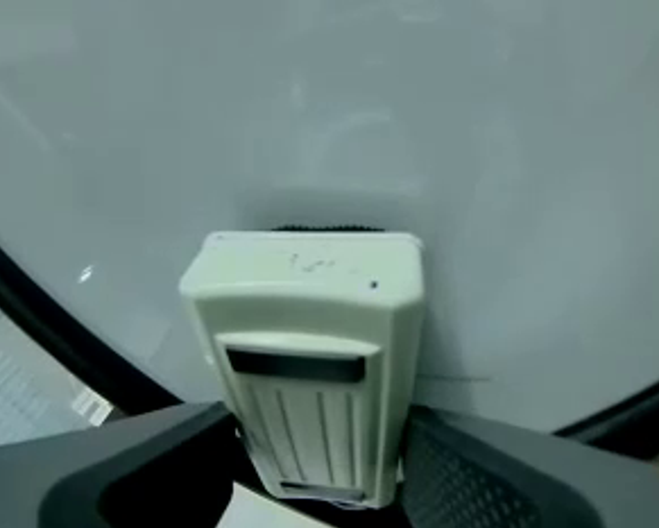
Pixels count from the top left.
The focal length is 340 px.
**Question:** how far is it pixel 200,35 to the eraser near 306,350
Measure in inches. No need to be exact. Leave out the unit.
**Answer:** 3

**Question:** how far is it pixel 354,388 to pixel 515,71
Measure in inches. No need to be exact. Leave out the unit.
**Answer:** 3

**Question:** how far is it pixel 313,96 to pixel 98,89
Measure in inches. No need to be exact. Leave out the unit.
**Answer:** 3

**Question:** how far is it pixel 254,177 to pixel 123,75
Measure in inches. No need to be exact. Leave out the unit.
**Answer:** 2

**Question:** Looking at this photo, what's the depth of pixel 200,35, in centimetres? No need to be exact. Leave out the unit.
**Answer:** 8

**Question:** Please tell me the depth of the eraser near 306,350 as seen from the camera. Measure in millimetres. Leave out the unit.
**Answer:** 72

